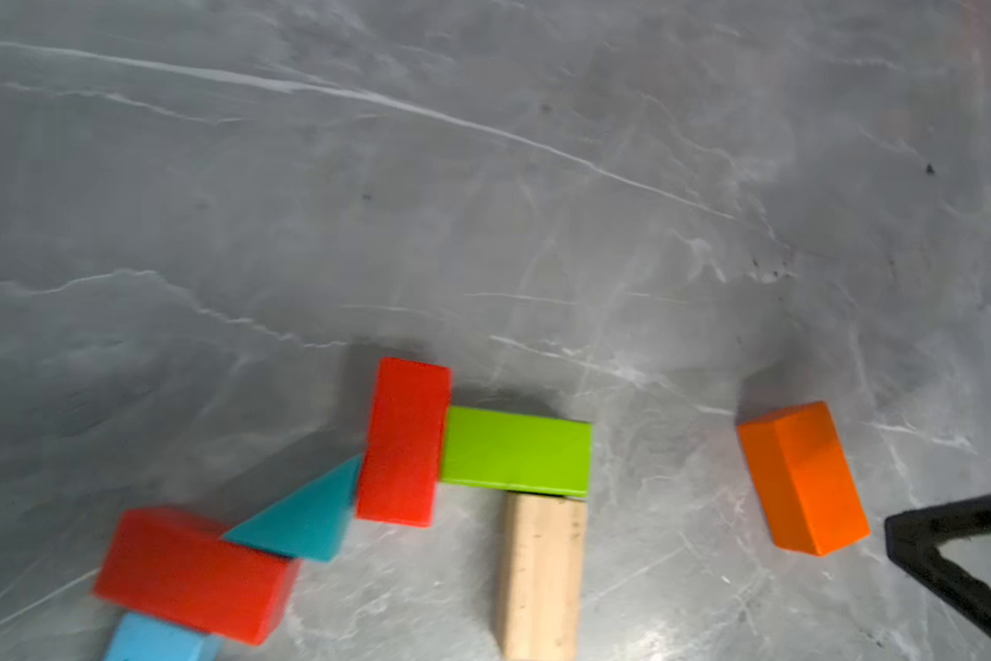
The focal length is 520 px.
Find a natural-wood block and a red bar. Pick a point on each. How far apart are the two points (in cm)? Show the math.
Natural-wood block: pixel (540, 586), depth ~ 20.3 cm
Red bar: pixel (411, 398), depth ~ 20.2 cm
Gap across the image ~ 8.5 cm
Depth gap = 20.3 - 20.2 = 0.1 cm
Total distance = sqrt(gap across the image**2 + depth gap**2) = sqrt(8.5**2 + 0.1**2) = 8.5 cm
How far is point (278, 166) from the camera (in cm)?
23.3
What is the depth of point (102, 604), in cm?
20.0
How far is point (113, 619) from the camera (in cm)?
20.1
